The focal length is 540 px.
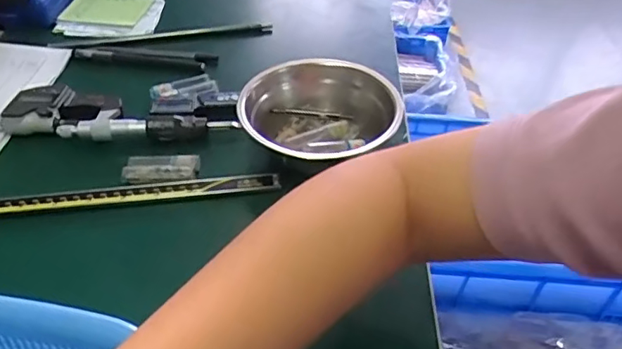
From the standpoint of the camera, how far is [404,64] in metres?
1.722

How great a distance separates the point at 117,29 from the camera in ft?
1.910

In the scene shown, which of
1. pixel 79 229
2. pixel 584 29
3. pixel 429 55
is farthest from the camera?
pixel 584 29

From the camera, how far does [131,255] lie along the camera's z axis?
41.3 centimetres

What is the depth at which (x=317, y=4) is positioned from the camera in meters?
0.628

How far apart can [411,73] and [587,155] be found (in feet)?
5.038

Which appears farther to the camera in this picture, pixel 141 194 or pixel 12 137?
pixel 12 137

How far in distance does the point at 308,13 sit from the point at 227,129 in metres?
0.234

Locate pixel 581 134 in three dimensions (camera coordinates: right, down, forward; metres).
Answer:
(0.110, -0.016, 0.224)

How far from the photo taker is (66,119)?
0.463 metres

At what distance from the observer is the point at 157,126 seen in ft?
1.470

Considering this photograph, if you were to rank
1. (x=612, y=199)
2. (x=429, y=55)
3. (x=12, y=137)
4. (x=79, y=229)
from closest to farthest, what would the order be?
(x=612, y=199), (x=79, y=229), (x=12, y=137), (x=429, y=55)

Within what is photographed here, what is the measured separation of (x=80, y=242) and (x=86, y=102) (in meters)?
0.149

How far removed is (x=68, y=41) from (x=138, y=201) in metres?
0.261

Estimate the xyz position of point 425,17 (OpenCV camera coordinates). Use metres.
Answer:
(0.366, -0.506, 1.761)

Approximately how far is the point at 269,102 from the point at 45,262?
0.702 feet

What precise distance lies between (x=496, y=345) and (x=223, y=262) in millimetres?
579

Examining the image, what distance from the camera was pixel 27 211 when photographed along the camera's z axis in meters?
0.401

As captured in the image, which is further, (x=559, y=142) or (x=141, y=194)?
(x=141, y=194)

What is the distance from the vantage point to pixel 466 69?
5.959 ft

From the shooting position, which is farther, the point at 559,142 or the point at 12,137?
the point at 12,137

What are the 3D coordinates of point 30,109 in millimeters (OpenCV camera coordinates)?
(-238, -55, 456)

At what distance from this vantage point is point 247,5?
651mm
